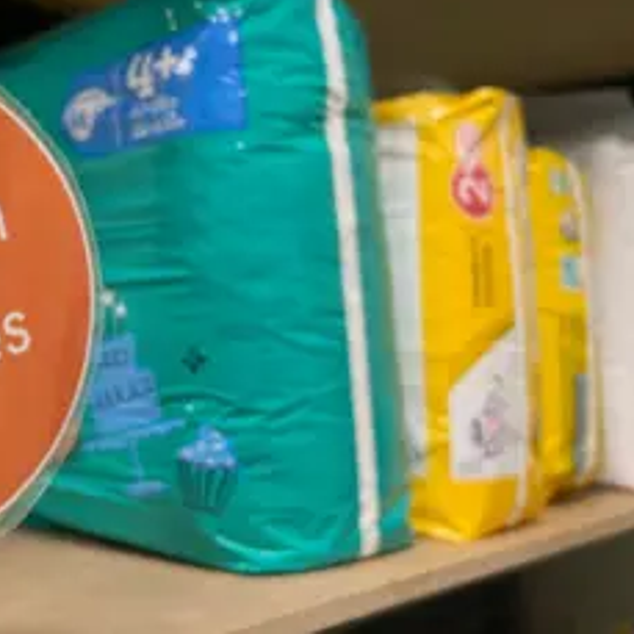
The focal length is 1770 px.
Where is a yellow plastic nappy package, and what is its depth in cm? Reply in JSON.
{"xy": [463, 305], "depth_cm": 78.8}
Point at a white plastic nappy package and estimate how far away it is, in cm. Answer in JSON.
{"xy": [632, 281], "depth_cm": 96.3}
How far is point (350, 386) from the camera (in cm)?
72.1
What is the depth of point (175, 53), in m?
0.745
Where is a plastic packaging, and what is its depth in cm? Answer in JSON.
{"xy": [231, 275], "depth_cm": 71.8}
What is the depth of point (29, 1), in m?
1.050
